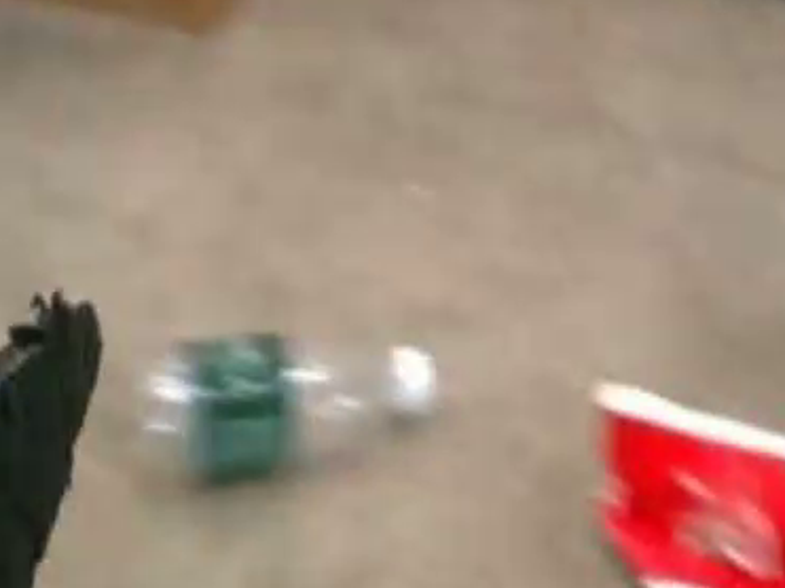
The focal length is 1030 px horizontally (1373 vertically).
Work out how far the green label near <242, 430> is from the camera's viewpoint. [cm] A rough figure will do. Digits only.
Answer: 59
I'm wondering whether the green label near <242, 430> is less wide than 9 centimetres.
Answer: Yes.
